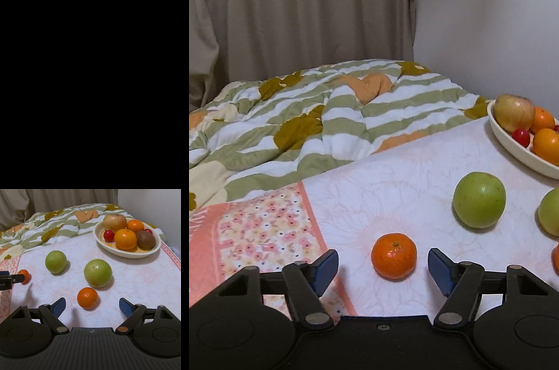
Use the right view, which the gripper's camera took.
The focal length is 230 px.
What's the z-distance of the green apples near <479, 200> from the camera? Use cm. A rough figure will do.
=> 18 cm
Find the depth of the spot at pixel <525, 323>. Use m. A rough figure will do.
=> 0.05 m
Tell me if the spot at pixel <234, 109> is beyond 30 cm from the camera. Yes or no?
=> yes
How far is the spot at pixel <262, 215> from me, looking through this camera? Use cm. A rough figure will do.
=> 21 cm
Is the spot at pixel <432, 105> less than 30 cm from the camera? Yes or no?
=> no
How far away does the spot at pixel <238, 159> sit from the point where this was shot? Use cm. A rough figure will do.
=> 54 cm
